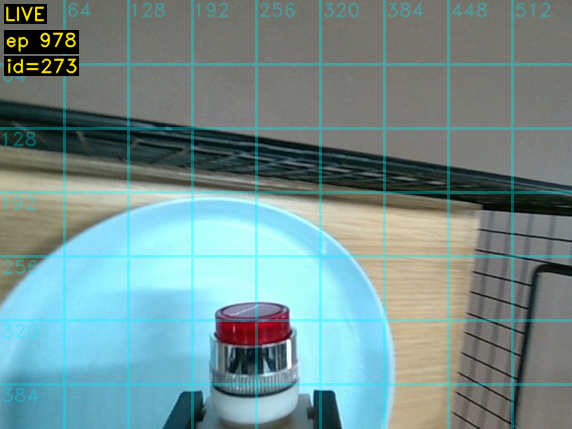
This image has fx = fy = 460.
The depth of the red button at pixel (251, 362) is 13.6 cm.
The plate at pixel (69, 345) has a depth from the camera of 22.0 cm.
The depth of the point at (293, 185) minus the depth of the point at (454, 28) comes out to -12.2 cm.
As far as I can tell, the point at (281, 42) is 38.4 cm from the camera.
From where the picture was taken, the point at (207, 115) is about 36.4 cm away.
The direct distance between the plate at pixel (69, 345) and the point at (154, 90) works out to 20.1 cm.
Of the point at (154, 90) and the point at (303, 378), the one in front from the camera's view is the point at (303, 378).
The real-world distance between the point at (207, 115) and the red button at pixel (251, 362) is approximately 26.4 cm.
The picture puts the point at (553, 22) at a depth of 50.2 cm.
